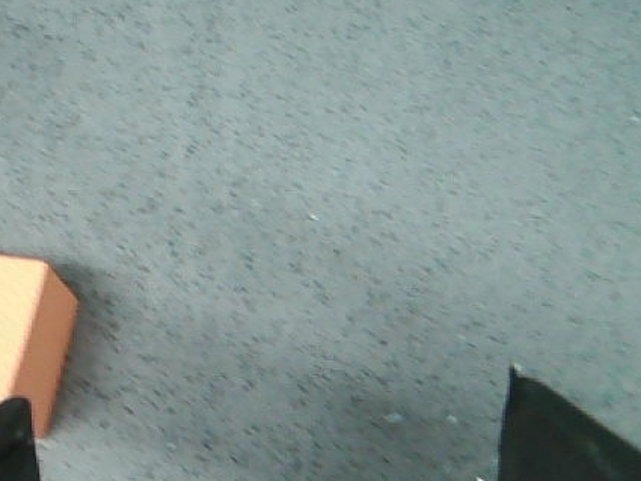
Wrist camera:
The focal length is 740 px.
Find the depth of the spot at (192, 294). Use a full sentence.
In camera coordinates, the spot at (192, 294) has a depth of 321 mm.
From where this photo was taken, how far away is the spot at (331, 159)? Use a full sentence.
In this image, the depth of the spot at (331, 159) is roughly 352 mm.
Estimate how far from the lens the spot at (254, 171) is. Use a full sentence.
From the viewpoint of this photo, the spot at (254, 171) is 344 mm away.
